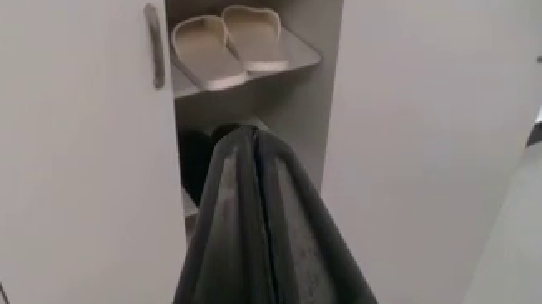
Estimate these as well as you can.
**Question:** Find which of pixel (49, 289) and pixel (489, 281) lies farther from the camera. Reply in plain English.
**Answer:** Measured from the camera, the farther of pixel (49, 289) and pixel (489, 281) is pixel (489, 281).

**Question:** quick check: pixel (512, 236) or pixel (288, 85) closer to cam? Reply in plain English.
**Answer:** Between pixel (288, 85) and pixel (512, 236), the nearer to the camera turns out to be pixel (288, 85).

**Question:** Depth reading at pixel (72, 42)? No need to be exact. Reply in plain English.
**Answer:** Pixel (72, 42) has a depth from the camera of 45 centimetres.

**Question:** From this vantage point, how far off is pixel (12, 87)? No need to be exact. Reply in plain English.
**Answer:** In camera coordinates, pixel (12, 87) has a depth of 45 centimetres.

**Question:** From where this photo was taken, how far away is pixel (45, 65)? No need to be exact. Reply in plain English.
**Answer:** From the lens, pixel (45, 65) is about 45 centimetres away.

